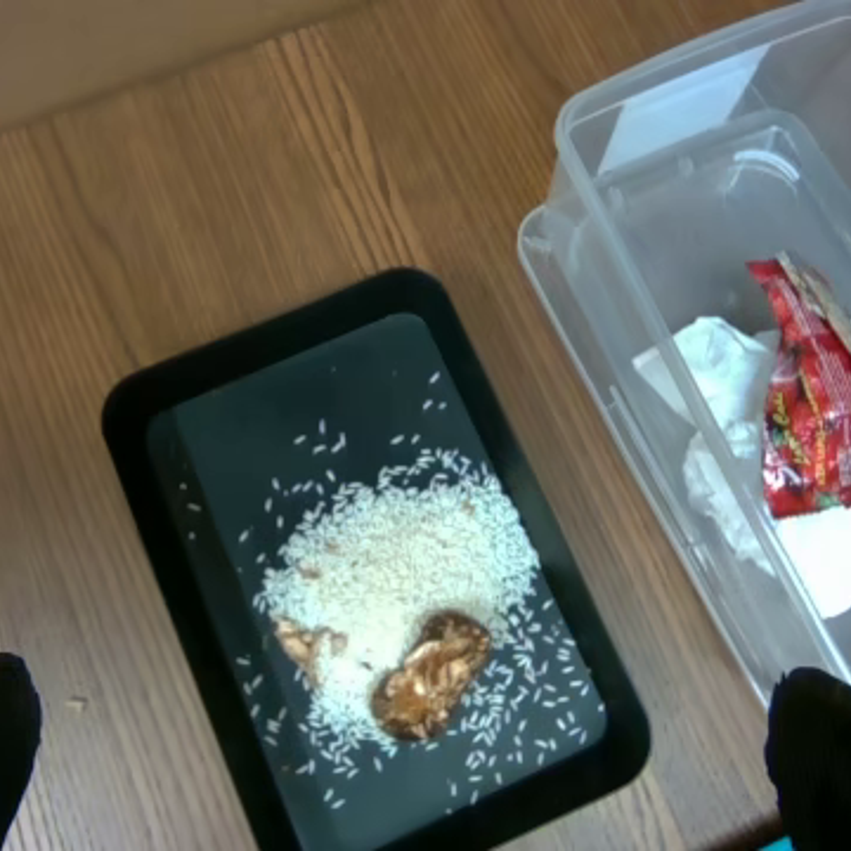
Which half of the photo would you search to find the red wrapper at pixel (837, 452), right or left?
right
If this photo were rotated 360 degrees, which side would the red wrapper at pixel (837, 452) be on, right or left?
right
